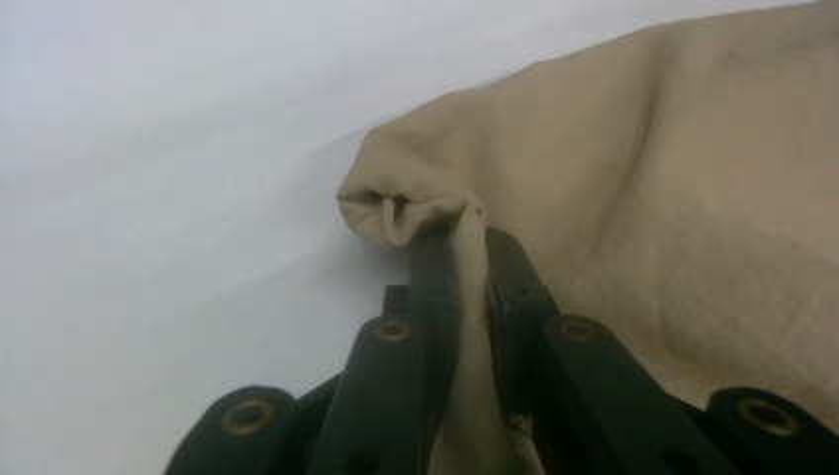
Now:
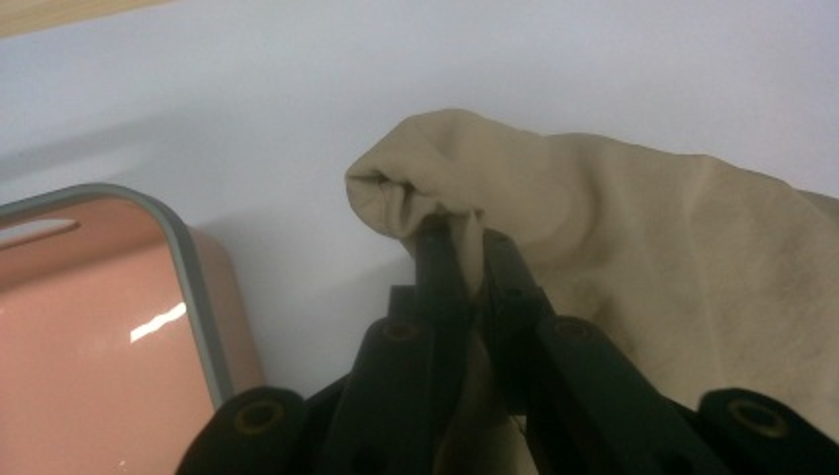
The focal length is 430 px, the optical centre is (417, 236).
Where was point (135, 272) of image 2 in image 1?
out of view
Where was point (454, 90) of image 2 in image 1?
[240, 26]
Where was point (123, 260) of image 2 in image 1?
out of view
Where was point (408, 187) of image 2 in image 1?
moved
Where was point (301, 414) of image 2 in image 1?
on the gripper
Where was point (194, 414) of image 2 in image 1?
out of view
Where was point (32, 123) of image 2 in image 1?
out of view
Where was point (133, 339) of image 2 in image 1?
out of view
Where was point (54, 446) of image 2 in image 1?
out of view
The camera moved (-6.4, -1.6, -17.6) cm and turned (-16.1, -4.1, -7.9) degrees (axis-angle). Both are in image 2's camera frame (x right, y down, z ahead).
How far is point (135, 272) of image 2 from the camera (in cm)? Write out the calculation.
Same point in image 1: out of view, so can't triangulate
Depth by eye ≈ 26.4 cm
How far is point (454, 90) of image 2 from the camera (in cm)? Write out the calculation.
Same point in image 1: (240, 26)
Lens distortion: small
Corrected for the turn = (240, 26) rotated by (16.1, 4.1, 7.9) degrees = (286, -170)
Parallax in y = -170 - 90 = -260 px
Pixels from centre = -170 - 236 = -406 px
Depth = (focal length · move down - pixels from centre · move ahead) / parallax = (430 · (-1.6) - (-406) · (-17.6)) / (-260) = (-688 - 7145.6) / (-260) = -7833.6 / (-260) = 30.1 cm
